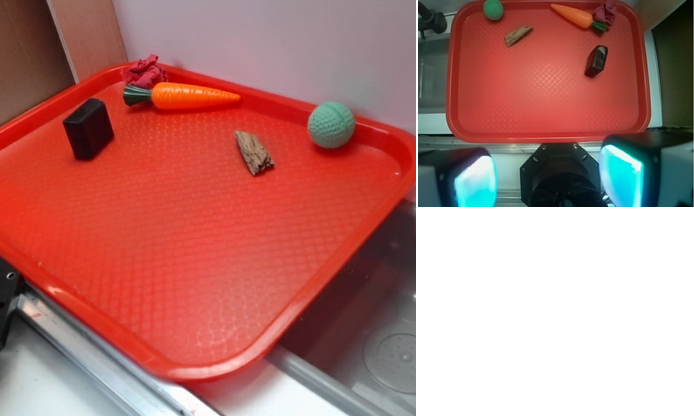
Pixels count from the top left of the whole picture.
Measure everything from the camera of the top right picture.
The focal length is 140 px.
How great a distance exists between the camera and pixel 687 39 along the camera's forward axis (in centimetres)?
21.5

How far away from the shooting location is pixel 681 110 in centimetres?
24.2

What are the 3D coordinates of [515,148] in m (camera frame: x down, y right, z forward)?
(0.082, -0.064, 0.272)

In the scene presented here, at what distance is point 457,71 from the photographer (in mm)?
275

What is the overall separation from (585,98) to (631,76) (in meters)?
0.109

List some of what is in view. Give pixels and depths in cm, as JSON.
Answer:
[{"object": "tray", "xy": [547, 117], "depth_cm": 27.7}, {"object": "black box", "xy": [597, 61], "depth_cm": 24.6}]

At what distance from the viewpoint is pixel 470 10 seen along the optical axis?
0.278 meters

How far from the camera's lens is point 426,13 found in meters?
0.240

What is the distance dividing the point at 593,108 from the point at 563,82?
0.257 ft

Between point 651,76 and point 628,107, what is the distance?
3.48 inches

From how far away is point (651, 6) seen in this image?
0.250 meters

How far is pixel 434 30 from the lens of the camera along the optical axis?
0.897 feet

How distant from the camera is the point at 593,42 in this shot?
0.289 metres

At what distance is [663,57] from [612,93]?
13.5cm

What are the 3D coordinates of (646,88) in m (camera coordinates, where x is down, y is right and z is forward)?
(-0.034, 0.193, 0.273)
